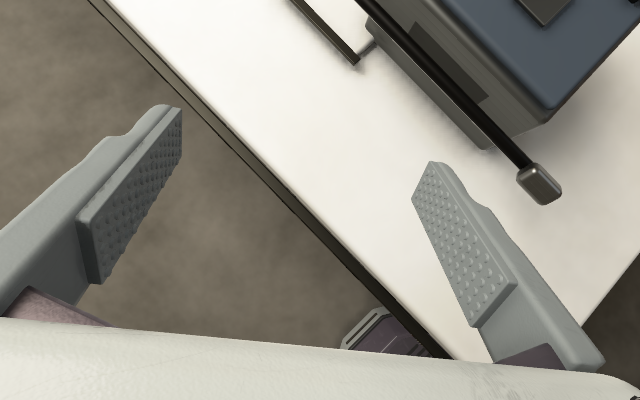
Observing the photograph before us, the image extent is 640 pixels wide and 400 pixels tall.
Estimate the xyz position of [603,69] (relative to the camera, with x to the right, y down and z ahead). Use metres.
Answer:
(0.496, -0.228, 0.584)

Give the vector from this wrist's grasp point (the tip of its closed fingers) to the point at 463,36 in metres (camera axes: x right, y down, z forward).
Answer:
(0.180, -0.181, 0.262)

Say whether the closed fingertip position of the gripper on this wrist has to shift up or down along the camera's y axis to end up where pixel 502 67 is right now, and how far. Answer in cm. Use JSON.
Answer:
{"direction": "up", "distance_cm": 14.3}

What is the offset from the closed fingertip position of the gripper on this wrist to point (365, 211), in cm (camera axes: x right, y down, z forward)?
(7.5, 3.6, 36.6)

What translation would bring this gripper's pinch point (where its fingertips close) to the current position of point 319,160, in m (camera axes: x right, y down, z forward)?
(0.004, -0.043, 0.367)

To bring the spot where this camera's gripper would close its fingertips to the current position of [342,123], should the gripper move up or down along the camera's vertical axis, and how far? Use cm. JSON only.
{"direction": "up", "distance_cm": 10.2}

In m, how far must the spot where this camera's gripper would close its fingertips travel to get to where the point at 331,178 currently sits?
0.367

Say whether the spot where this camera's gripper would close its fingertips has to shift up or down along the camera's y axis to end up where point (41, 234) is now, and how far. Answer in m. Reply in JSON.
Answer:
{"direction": "down", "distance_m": 0.025}

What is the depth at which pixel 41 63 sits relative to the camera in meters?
1.192

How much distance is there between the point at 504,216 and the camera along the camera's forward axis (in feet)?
1.753

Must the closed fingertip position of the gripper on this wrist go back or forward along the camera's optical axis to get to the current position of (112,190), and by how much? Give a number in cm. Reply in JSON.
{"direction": "back", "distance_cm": 6.2}

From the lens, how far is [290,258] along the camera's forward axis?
47.60 inches

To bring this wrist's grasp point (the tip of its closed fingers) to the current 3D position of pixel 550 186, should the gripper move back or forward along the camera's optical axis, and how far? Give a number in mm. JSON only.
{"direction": "forward", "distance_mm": 247}

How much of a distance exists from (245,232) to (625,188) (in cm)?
102.1

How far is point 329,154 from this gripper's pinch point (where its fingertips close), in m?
0.374

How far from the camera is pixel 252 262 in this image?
1.193 metres

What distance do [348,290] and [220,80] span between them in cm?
91.2

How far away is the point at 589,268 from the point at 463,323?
0.233 m

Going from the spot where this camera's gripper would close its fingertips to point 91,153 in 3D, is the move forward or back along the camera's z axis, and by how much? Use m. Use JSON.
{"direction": "back", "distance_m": 0.053}

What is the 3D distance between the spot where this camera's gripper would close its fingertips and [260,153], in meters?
0.377
